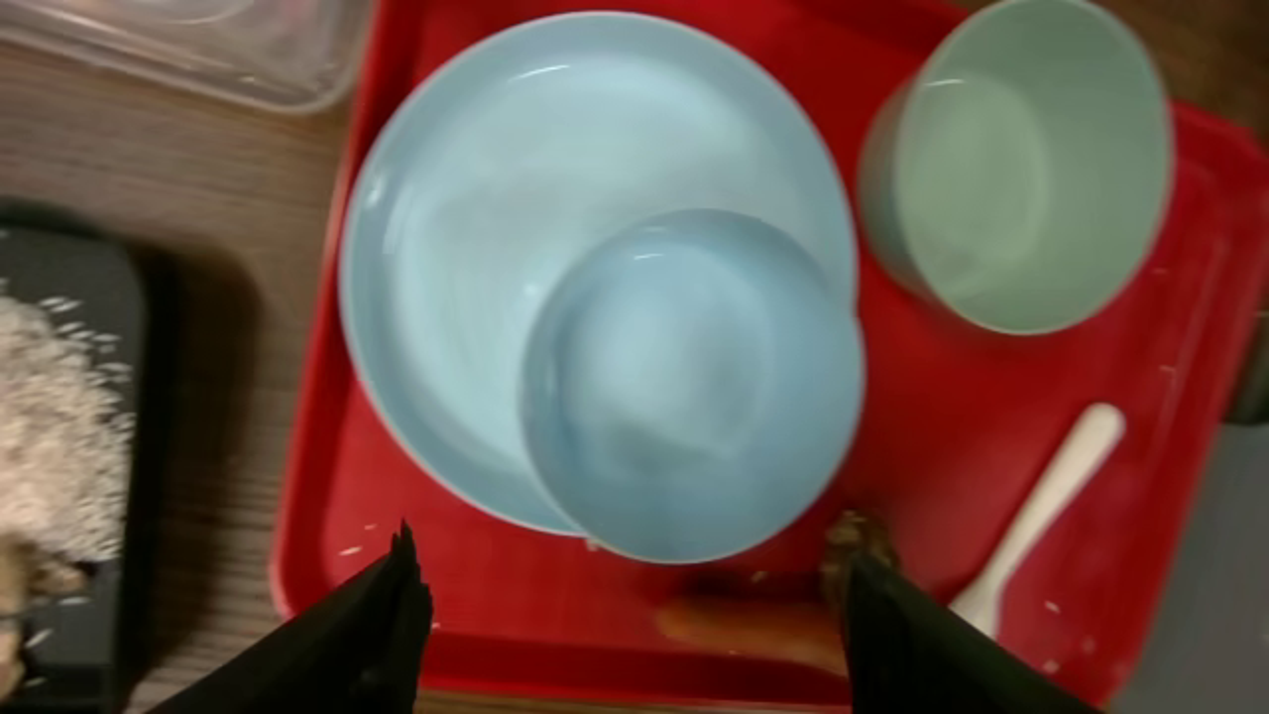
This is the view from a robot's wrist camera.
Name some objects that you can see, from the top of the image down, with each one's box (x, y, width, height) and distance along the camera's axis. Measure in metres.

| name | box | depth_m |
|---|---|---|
| red tray | [272, 0, 997, 706] | 0.298 |
| clear plastic container | [0, 0, 375, 113] | 0.209 |
| green cup | [859, 0, 315, 335] | 0.286 |
| light blue plate | [339, 12, 518, 522] | 0.234 |
| black container | [0, 200, 163, 514] | 0.227 |
| light blue bowl | [521, 210, 344, 353] | 0.262 |
| white spoon | [950, 403, 174, 236] | 0.309 |

